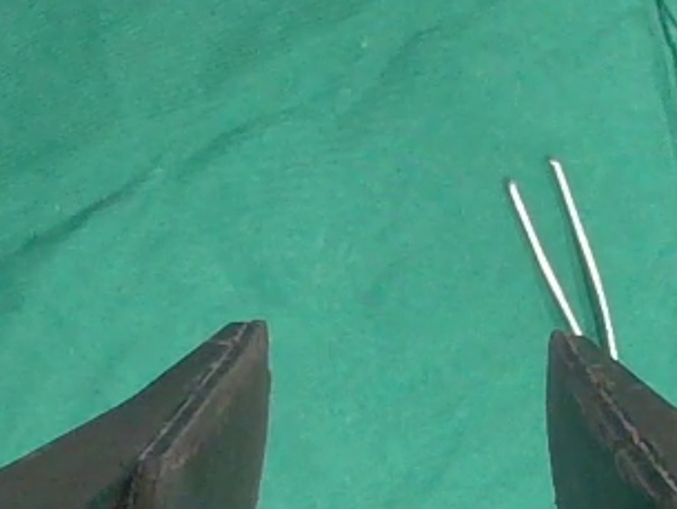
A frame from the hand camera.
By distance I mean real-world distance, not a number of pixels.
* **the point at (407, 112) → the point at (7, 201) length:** 119 mm
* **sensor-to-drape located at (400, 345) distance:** 333 mm
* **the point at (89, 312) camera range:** 298 mm
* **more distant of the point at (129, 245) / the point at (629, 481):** the point at (129, 245)
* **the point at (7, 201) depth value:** 277 mm
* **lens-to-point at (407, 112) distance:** 297 mm
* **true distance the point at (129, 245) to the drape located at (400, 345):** 99 mm
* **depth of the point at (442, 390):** 347 mm
